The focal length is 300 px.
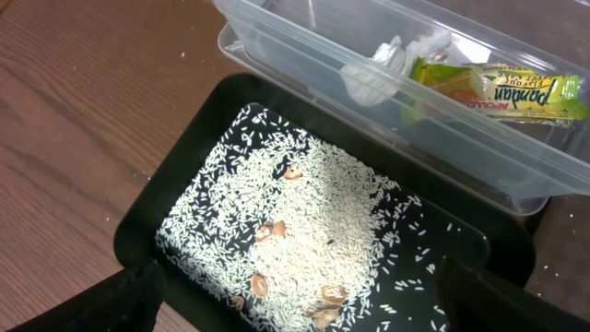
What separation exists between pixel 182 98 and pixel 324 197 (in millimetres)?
178

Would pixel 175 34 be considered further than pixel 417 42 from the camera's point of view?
Yes

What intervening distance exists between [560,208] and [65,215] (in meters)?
0.443

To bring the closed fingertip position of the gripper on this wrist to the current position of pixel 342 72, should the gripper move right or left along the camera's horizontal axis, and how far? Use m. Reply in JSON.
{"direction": "right", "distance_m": 0.033}

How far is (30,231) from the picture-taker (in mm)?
297

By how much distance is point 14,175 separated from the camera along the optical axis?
31.5 centimetres

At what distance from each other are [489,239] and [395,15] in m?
0.223

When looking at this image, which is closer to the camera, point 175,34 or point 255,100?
point 255,100

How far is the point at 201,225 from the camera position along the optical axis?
0.271 metres

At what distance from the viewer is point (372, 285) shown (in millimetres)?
240

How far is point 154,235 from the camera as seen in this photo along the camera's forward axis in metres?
0.274

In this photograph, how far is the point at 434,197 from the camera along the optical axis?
0.246 meters

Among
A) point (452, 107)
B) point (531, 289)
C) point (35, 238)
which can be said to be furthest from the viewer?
point (35, 238)

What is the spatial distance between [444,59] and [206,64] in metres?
0.229

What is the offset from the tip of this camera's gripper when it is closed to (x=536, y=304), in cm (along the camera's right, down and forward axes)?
(5.0, -0.6, -3.5)

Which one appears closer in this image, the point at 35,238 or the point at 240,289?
the point at 240,289

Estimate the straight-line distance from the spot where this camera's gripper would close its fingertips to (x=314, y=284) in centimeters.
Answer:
16.3

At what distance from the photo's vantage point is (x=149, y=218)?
0.261 m

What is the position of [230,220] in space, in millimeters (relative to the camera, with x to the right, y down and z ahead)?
(-60, 48, 268)

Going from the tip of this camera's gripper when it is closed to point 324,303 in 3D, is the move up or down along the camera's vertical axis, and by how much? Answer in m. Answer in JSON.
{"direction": "down", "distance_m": 0.077}

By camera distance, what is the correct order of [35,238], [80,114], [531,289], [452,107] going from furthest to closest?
[80,114] → [35,238] → [531,289] → [452,107]

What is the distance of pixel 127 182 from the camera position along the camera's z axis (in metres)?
0.294

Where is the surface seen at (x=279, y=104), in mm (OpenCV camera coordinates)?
(-16, -58, 279)

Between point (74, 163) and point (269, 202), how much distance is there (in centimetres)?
21.4

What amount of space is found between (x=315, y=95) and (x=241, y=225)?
0.448ft

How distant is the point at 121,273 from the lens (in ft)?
0.258

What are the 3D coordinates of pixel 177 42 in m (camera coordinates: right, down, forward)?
(-0.131, -0.135, 0.325)
